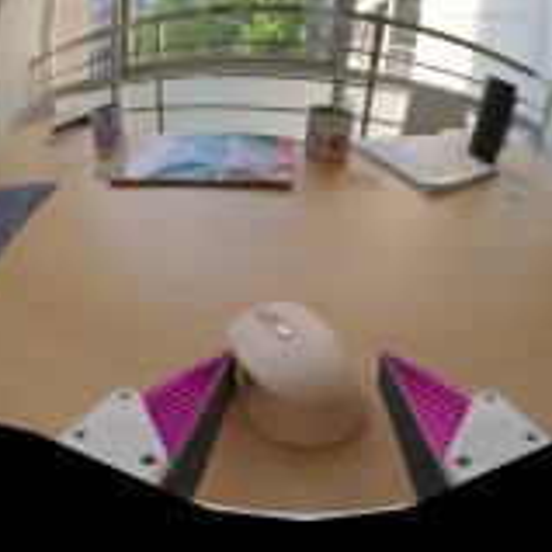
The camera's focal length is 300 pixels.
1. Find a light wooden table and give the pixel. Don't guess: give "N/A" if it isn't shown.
<126, 276>
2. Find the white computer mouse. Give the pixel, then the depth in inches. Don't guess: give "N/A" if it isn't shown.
<296, 366>, 6.7 inches
